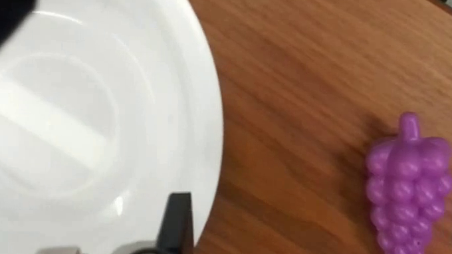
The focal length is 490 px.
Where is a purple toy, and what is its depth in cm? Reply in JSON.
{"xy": [409, 185], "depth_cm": 23.9}
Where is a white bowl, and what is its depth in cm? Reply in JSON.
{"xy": [21, 153], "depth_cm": 28.4}
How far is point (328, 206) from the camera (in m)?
0.277
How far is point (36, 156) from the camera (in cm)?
28.3
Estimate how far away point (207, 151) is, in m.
0.206
